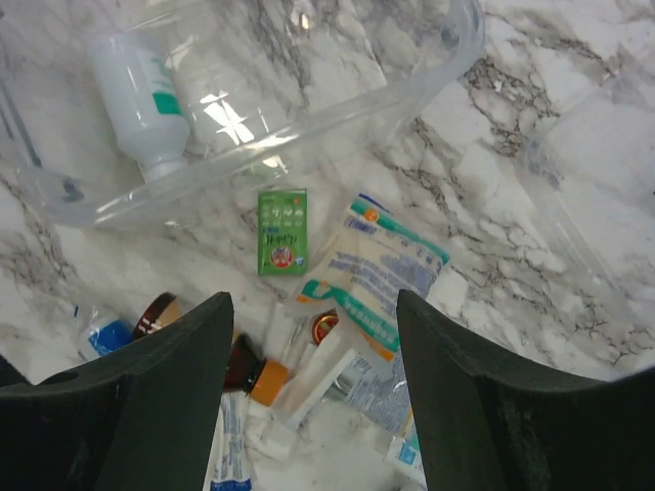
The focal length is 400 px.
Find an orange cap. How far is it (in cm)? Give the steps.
Position in the image: (273, 375)
Endpoints: (260, 402), (279, 364)
Span in the image = sqrt((279 - 260)^2 + (402 - 364)^2) = 42 px
Real span ≈ 2.6 cm
Distance = focal length * real span / span in the image = 400 * 2.6 / 42 = 24.8 cm
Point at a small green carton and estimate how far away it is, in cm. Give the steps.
Position in the image: (282, 209)
Endpoints: (282, 190), (282, 274)
Span in the image = 274 - 190 = 84 px
Real span ≈ 5.7 cm
Distance = focal length * real span / span in the image = 400 * 5.7 / 84 = 27.1 cm
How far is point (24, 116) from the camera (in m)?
0.286
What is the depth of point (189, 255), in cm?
29.1
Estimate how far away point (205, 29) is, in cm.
29.3
